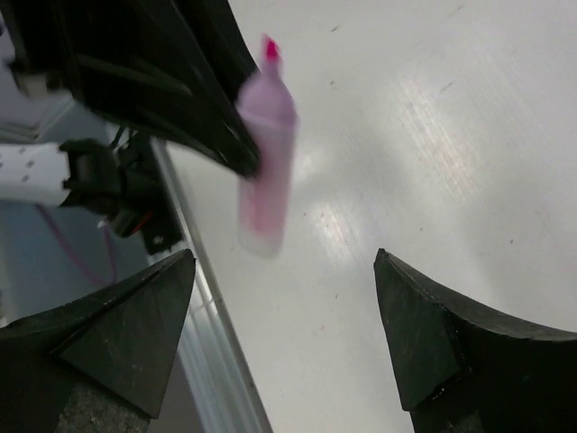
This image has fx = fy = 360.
[INFO] point <352, 346>–point <196, 69> distance (m): 0.373
[INFO] point <181, 413> observed depth (m): 0.515
[INFO] point <246, 372> observed depth (m): 0.475
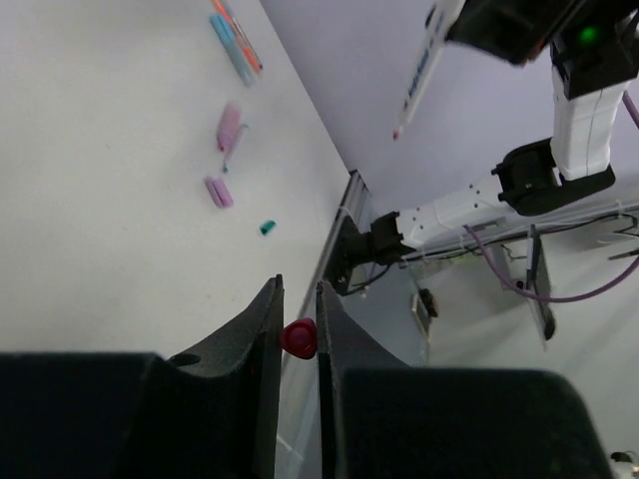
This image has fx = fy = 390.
[INFO] point <573, 240>–point <536, 158> distance (m): 0.651
[INFO] point <241, 140> observed depth (m): 0.605
[INFO] point <573, 240> observed depth (m): 1.069
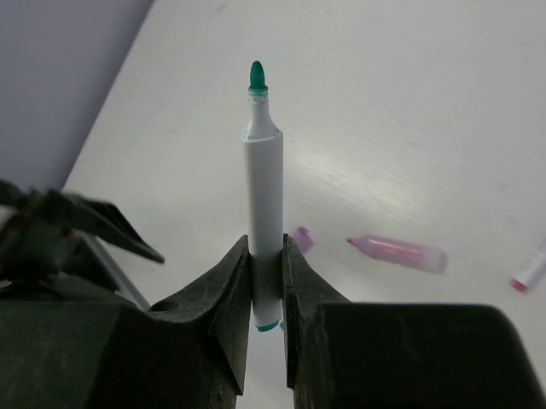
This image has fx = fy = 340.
[INFO] point <385, 227>–point <348, 120> distance (m): 0.151
[INFO] point <309, 115> observed depth (m): 0.476
[INFO] point <348, 120> observed depth (m): 0.442
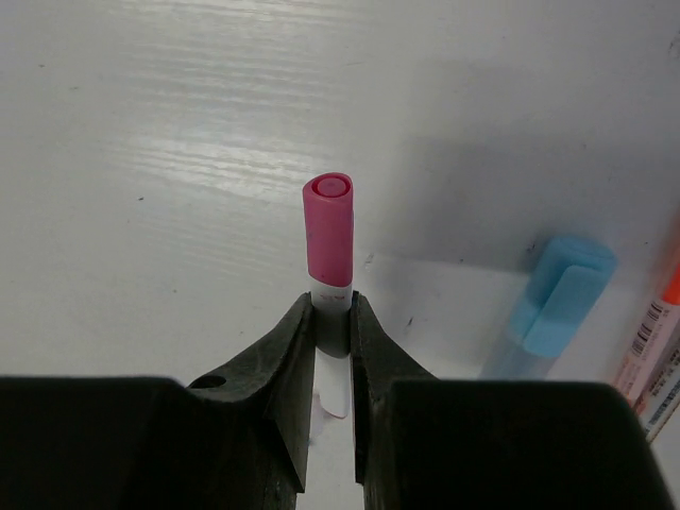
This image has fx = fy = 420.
[INFO] point <66, 289>–point <147, 337> distance (m): 0.050
[INFO] point <530, 83> observed depth (m): 0.130
[INFO] point <345, 227> observed depth (m): 0.105
